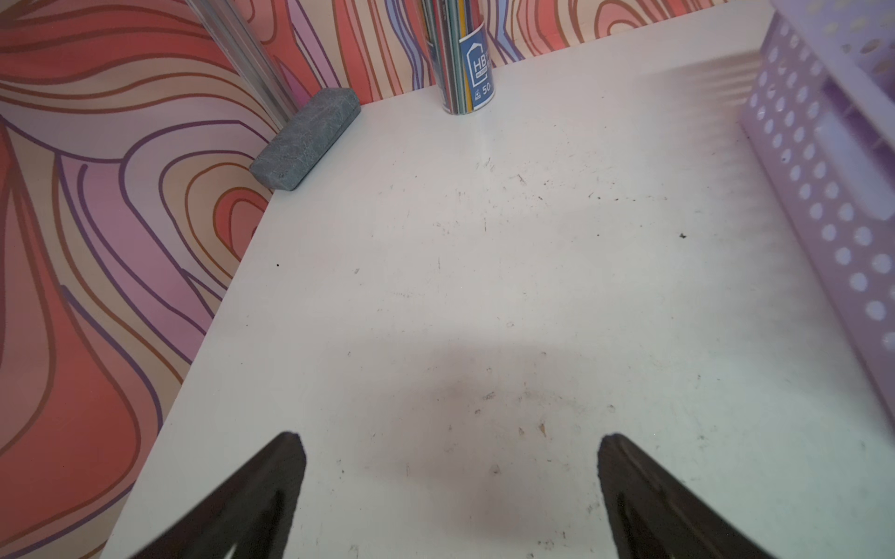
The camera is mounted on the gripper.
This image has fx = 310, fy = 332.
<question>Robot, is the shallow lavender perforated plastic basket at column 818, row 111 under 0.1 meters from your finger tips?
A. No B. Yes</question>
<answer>A. No</answer>
